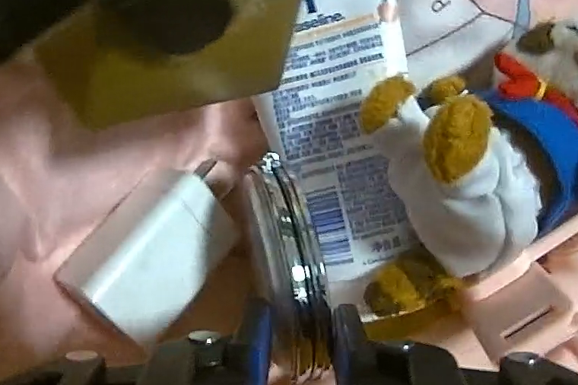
The white charger is not as close as the round compact to which side edge of the photo, right or left?

right

A speaker who always confuses left and right asks for 'the right one' of the white charger and the white tube in this picture. Which do they actually want, the white tube or the white charger?

the white charger

Looking from the bottom of the picture upward, is the white charger seen later than the white tube?

no

